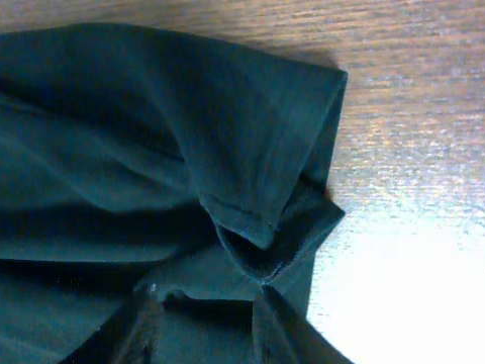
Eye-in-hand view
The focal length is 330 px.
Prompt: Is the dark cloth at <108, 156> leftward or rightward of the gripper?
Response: Confirmed: left.

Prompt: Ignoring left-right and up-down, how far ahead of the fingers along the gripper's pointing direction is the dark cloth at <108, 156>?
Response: Approximately 88 millimeters.

